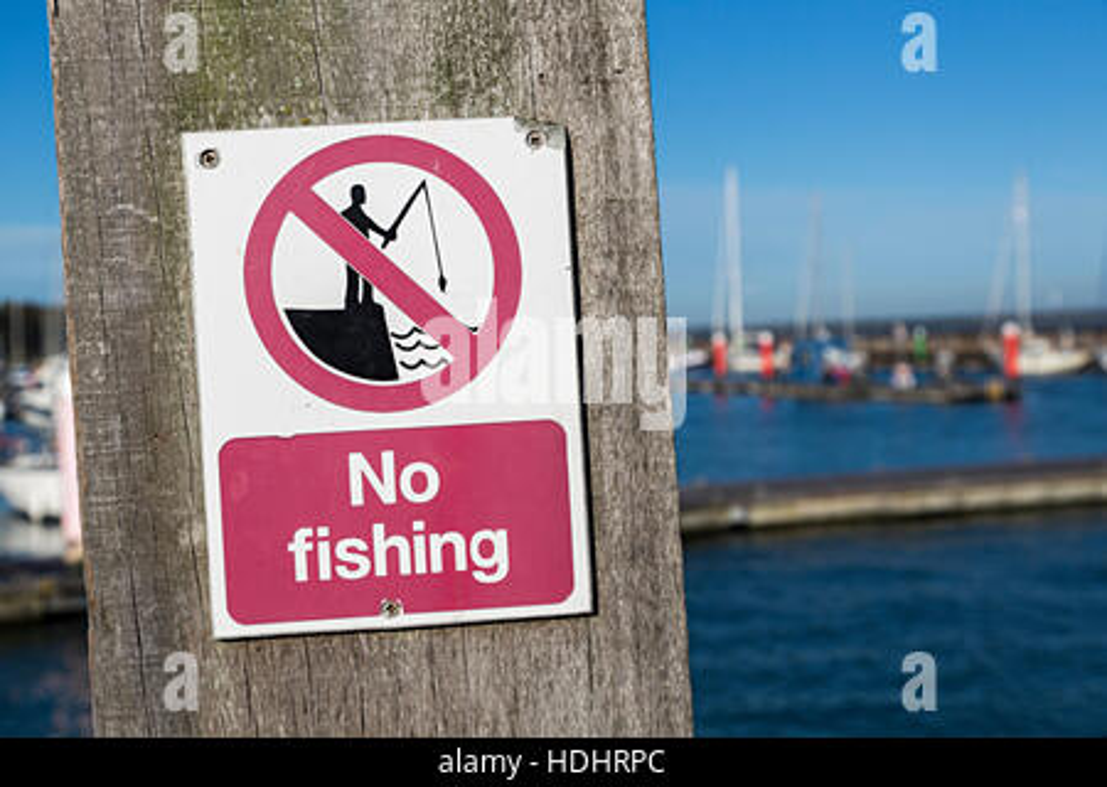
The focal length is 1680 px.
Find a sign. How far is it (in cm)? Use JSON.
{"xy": [389, 375], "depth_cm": 66.8}
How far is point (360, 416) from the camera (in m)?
0.668
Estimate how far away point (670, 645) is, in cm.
69.0
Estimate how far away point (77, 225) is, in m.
0.669
